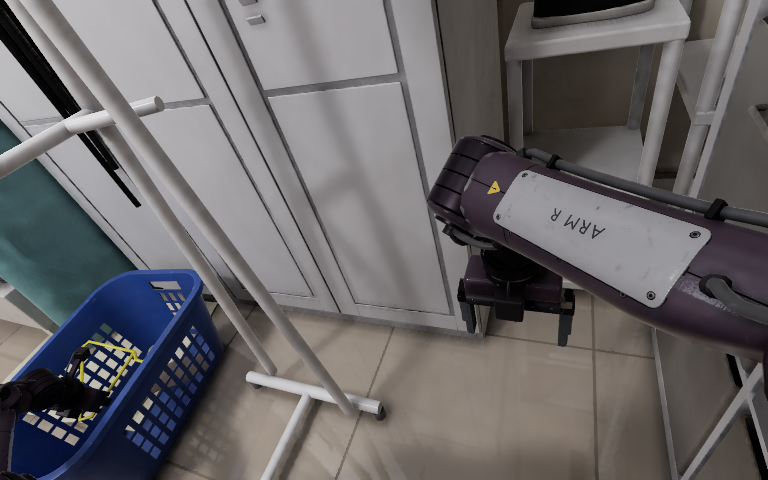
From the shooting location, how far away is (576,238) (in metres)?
0.234

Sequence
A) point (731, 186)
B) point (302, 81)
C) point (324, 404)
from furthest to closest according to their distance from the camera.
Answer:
point (324, 404) → point (302, 81) → point (731, 186)

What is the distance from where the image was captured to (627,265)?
0.205 meters

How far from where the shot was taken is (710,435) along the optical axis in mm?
582

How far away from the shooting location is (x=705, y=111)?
73.0 cm

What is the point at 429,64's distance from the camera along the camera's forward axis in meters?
0.585

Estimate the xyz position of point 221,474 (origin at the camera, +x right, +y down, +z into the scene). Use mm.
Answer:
(-393, 567, 958)

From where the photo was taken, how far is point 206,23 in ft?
2.169

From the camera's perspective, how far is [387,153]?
719 millimetres

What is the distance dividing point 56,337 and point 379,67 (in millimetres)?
1129

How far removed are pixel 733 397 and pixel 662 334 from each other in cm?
36.4

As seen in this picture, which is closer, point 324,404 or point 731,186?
point 731,186

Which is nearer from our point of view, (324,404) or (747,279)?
(747,279)

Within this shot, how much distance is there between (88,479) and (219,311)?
2.018 feet

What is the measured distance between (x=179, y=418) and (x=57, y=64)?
0.894m

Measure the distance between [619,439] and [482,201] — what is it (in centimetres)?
78.0

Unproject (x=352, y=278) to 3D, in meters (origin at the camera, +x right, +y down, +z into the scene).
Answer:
(-0.082, 0.100, 1.026)

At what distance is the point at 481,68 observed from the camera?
84.5 cm

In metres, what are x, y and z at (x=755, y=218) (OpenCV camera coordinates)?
(0.169, -0.010, 0.180)

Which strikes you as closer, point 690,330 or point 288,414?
point 690,330

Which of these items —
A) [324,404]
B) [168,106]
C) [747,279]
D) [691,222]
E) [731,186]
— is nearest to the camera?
[747,279]

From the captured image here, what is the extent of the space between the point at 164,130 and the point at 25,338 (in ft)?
4.264

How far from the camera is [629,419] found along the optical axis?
0.834 meters
